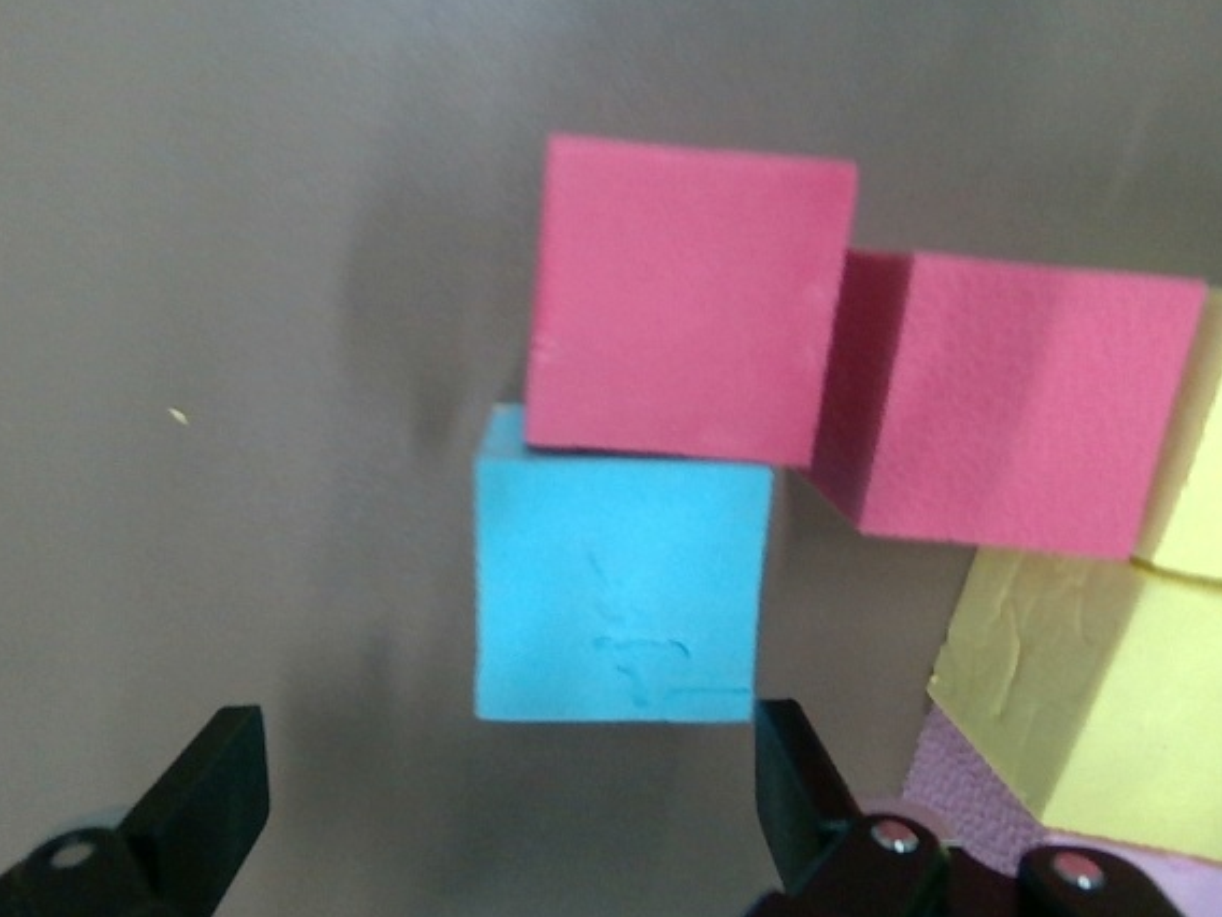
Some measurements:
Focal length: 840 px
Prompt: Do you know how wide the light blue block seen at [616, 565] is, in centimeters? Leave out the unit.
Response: 5.5

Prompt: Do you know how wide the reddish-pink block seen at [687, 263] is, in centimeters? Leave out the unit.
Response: 5.5

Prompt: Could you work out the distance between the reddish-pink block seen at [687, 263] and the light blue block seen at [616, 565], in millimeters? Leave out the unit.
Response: 58

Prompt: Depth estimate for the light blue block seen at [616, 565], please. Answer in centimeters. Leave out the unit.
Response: 16.0

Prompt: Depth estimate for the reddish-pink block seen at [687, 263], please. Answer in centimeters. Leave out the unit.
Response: 15.3

